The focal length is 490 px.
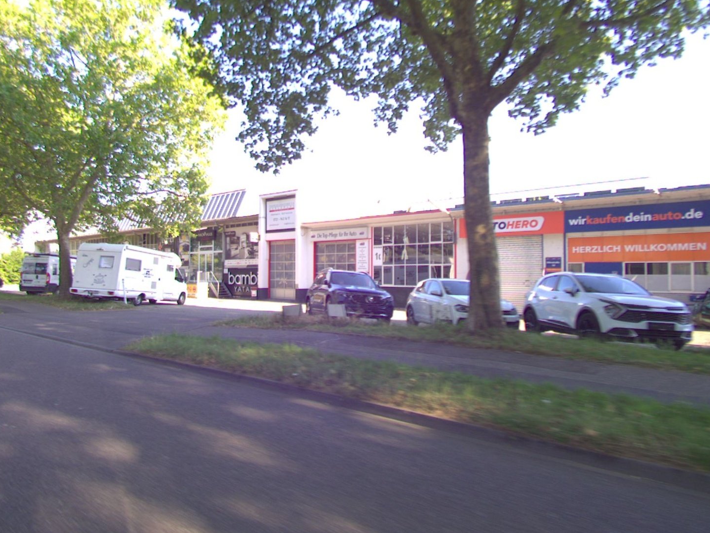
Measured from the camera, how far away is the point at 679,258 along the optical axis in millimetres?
20412

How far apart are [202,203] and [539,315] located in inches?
734

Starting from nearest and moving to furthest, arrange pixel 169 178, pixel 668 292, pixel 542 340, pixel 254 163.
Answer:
pixel 542 340 < pixel 668 292 < pixel 254 163 < pixel 169 178

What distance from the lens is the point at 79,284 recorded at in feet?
69.7

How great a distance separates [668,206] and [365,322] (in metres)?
15.4

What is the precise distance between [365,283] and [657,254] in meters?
13.7

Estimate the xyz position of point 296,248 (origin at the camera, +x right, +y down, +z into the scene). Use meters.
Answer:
(-3.98, -1.18, 32.39)

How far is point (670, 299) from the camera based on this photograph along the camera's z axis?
9.67m

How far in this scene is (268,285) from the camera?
35.0 meters

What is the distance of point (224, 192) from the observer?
4246 cm

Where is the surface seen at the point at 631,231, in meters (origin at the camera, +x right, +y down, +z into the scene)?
(11.58, -1.42, 21.32)

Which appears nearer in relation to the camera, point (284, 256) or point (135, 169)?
point (135, 169)

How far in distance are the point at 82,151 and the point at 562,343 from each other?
62.3 feet

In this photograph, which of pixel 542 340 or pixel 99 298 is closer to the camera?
pixel 542 340

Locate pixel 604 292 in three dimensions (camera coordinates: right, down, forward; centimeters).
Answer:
(498, 50, 1014)

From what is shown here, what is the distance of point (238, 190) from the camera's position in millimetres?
41168

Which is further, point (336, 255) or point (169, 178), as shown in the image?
point (336, 255)

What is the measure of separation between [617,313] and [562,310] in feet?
5.98

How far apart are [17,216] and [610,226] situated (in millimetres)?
39791

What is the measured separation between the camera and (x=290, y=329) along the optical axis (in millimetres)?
11049

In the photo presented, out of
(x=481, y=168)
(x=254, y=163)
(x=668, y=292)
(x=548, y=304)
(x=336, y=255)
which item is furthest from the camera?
(x=336, y=255)

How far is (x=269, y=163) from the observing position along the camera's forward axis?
13.1 meters

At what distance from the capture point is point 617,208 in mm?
21432
